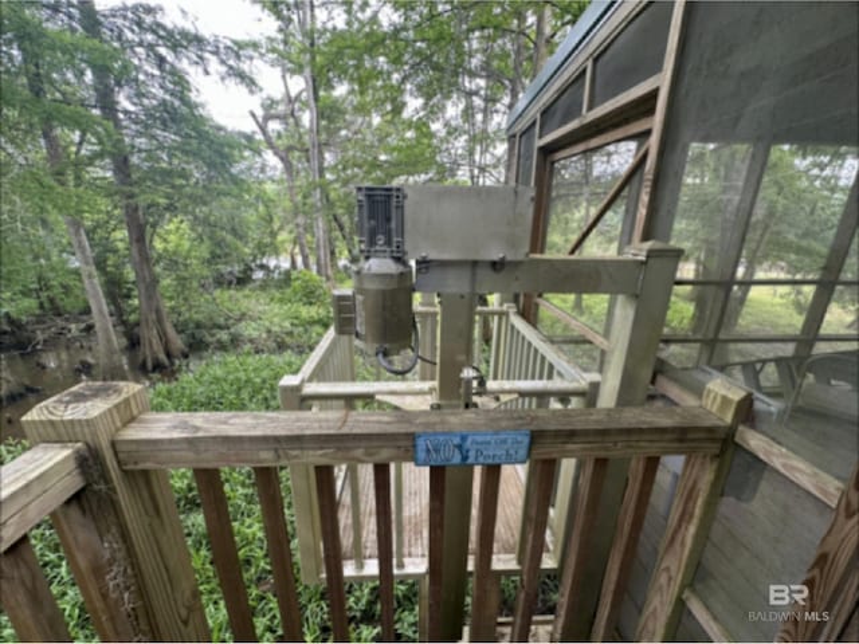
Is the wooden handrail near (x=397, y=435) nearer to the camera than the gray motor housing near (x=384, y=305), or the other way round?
the wooden handrail

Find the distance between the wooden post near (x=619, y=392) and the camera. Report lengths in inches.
about 48.6 inches

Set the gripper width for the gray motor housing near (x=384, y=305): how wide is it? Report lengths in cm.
about 13.6 centimeters

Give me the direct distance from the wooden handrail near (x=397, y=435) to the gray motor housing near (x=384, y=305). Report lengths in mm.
about 354 millimeters

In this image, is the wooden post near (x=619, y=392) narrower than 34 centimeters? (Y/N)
Y

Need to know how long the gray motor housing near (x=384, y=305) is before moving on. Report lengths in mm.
about 230 millimeters

